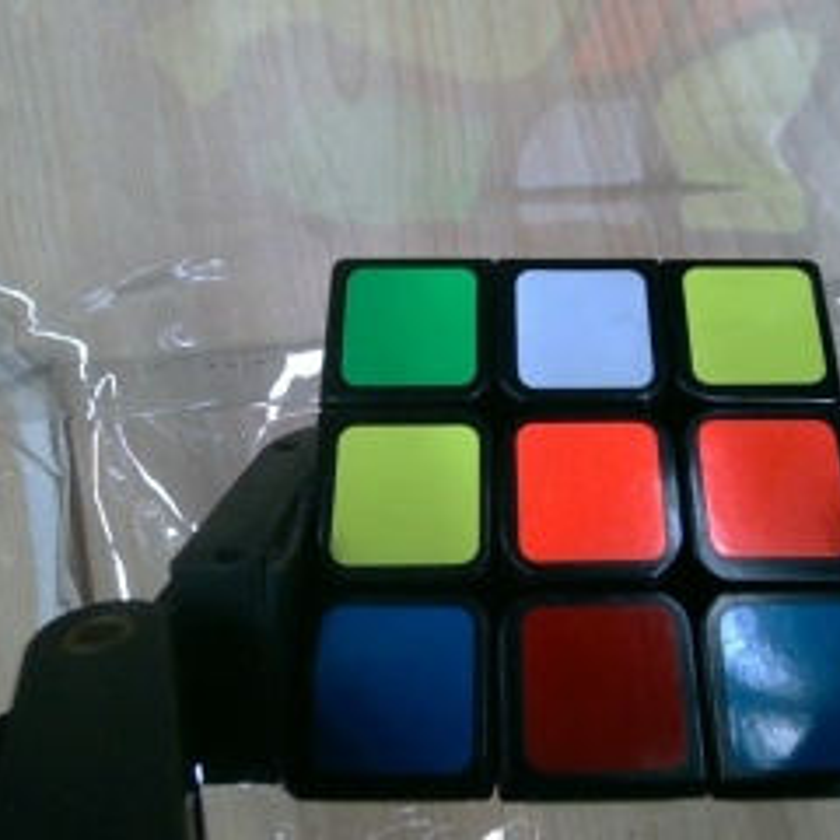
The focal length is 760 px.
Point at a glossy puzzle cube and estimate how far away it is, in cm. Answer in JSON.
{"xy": [586, 526], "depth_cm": 7.3}
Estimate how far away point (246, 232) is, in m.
0.166
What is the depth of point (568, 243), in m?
0.161
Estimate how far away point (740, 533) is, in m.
0.074
